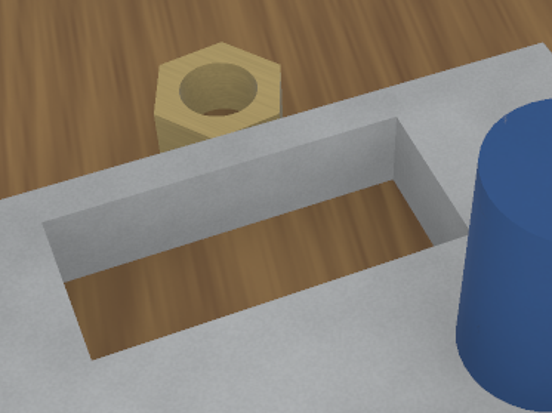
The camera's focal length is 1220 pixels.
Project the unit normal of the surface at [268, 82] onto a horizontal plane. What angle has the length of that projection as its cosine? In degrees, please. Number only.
90

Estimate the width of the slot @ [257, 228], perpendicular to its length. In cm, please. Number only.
4.2

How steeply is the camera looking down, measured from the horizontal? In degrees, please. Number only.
49

